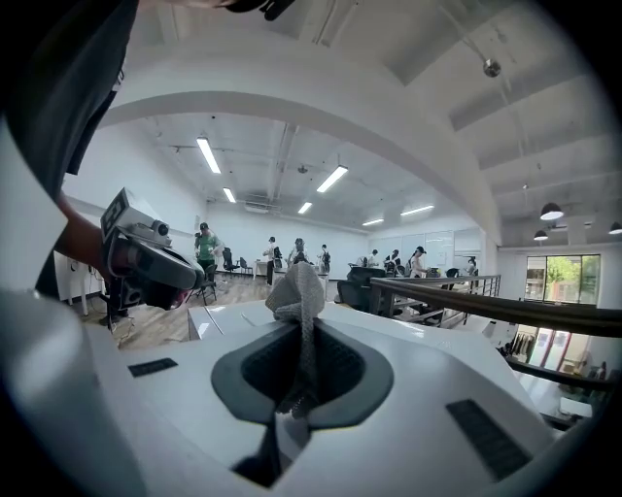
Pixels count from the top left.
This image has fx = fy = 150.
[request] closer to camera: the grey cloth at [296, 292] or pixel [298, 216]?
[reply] The grey cloth at [296, 292], it seems.
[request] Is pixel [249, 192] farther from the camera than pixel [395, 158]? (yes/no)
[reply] Yes.
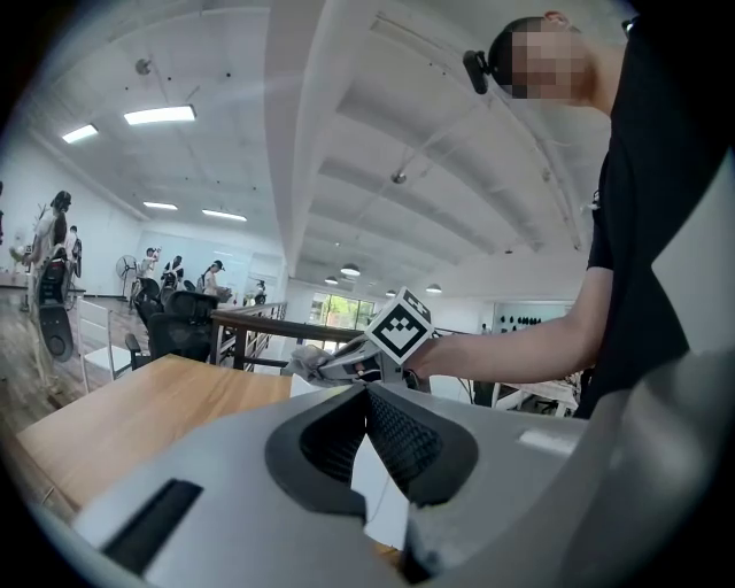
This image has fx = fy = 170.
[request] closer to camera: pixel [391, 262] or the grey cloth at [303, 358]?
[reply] The grey cloth at [303, 358], it seems.
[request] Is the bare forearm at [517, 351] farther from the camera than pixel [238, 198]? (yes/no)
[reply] No.
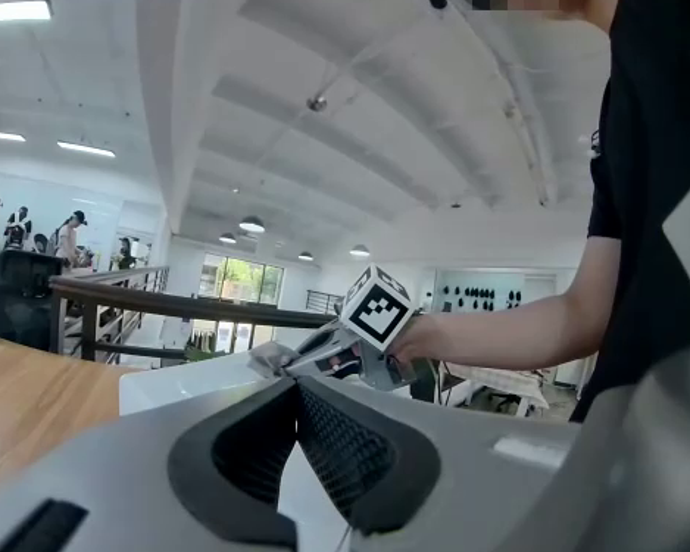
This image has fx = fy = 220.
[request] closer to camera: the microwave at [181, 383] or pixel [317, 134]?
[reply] The microwave at [181, 383], it seems.
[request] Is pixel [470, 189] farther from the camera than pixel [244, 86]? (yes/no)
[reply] Yes.
